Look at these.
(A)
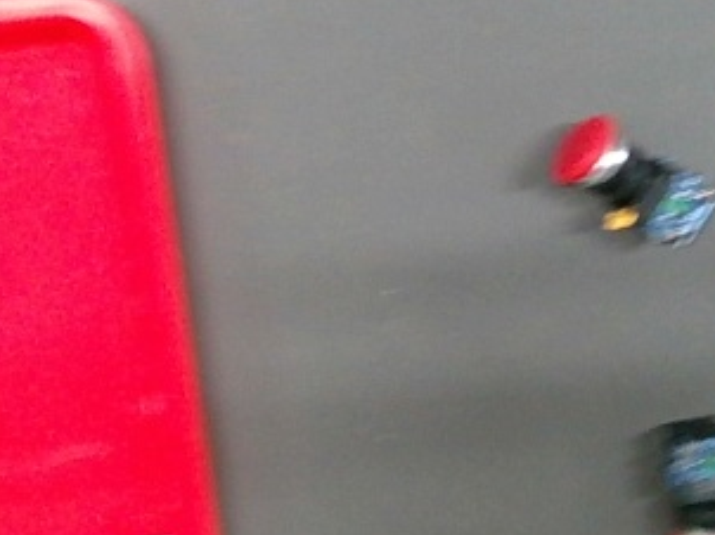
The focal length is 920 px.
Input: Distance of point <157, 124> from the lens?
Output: 46.8 centimeters
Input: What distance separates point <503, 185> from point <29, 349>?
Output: 27.1 centimeters
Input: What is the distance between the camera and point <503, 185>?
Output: 50.2 centimeters
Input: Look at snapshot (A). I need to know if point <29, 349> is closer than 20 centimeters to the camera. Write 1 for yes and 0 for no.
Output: 0
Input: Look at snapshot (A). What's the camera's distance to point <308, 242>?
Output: 49.5 centimeters
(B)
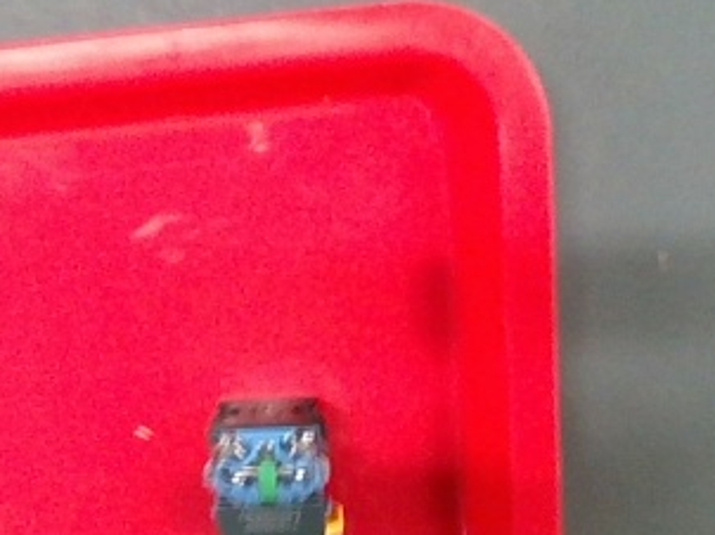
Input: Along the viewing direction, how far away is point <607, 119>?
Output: 28.2 centimeters
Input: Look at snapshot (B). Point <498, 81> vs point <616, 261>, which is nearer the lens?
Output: point <498, 81>
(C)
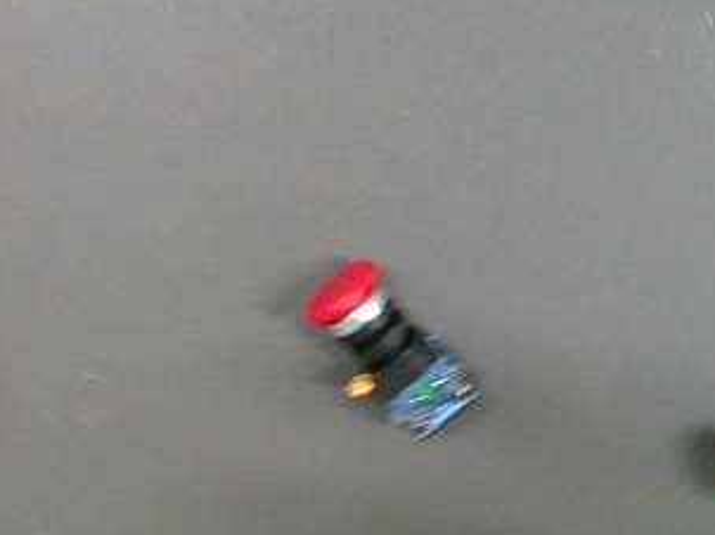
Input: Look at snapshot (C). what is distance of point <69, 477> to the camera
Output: 42.3 centimeters
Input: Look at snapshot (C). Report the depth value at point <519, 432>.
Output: 43.4 centimeters
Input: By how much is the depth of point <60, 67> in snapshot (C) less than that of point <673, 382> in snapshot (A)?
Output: 15.6 centimeters
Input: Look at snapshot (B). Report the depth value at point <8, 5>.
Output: 26.2 centimeters
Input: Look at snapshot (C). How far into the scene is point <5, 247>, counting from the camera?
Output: 39.9 centimeters
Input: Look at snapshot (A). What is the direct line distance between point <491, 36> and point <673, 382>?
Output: 22.4 centimeters
